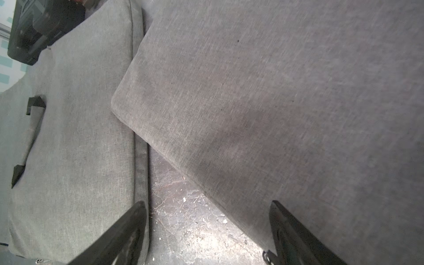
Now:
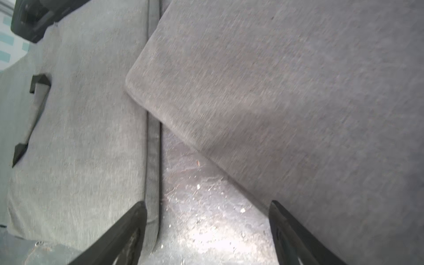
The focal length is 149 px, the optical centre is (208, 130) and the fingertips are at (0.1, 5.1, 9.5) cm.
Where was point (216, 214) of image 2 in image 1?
[201, 226]
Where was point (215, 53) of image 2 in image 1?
[190, 75]
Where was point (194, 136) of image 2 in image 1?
[173, 154]
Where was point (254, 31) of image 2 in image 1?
[223, 53]
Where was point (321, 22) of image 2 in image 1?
[280, 44]
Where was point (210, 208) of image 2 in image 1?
[195, 220]
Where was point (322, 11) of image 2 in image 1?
[281, 34]
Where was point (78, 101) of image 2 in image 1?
[70, 122]
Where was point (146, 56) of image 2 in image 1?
[129, 78]
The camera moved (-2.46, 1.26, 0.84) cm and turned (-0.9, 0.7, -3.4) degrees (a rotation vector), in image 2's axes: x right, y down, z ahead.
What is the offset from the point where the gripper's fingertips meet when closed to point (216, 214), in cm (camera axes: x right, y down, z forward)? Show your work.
Match in image 1: (201, 226)
Lens distortion: small
Without the rotation = (201, 226) rotated by (0.9, -0.7, 3.4) degrees = (194, 222)
Disparity in x = 194 − 216 = -22 px
Pixels from centre = 194 − 208 = -14 px
Depth = (focal length × move right − pixels from centre × move ahead) ÷ disparity = (149 × (-2.46) − (-14) × 0.84) ÷ (-22) = (-366.54 − (-11.76)) ÷ (-22) = -354.78 ÷ (-22) = 16.1 cm
Right of the camera ≈ 0.8 cm
Down from the camera ≈ 8.5 cm
From the fingertips = (right, down, depth) − fingertips = (0.8, 8.5, 16.1) − (0.1, 5.1, 9.5) = (0.7, 3.4, 6.6) cm
Between the fingers? no
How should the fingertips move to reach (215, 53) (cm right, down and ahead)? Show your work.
Match in image 1: (190, 75)
Lens distortion: small
Without the rotation = (190, 75) rotated by (0.9, -0.7, 3.4) degrees = (191, 71)
Disparity in x = 191 − 215 = -24 px
Pixels from centre = 191 − 208 = -17 px
Depth = (focal length × move right − pixels from centre × move ahead) ÷ disparity = (149 × (-2.46) − (-17) × 0.84) ÷ (-24) = (-366.54 − (-14.28)) ÷ (-24) = -352.26 ÷ (-24) = 14.7 cm
Right of the camera ≈ 0.7 cm
Down from the camera ≈ -7.1 cm
From the fingertips = (right, down, depth) − fingertips = (0.7, -7.1, 14.7) − (0.1, 5.1, 9.5) = (0.6, -12.2, 5.2) cm
Between the fingers? no
